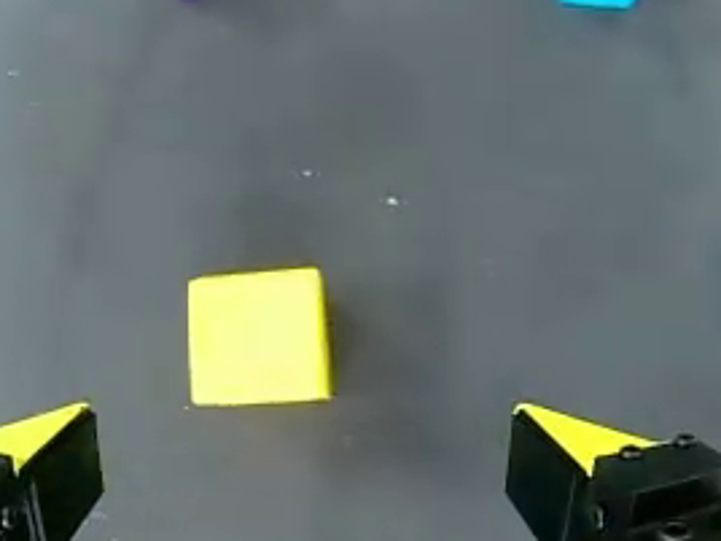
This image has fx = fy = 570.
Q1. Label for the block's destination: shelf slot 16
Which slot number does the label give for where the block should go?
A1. Slot 16

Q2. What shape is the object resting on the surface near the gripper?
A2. A cube

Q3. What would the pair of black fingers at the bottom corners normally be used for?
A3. Gripping and picking up objects

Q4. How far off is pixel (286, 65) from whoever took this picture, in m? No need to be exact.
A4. 0.18

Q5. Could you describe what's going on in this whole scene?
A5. A yellow block sits on a dark grey surface, between and a little ahead of two black gripper fingers with yellow tips. A bit of something bright blue shows at the top edge, along with a tiny hint of purple. The surface has a few small pale specks on it.

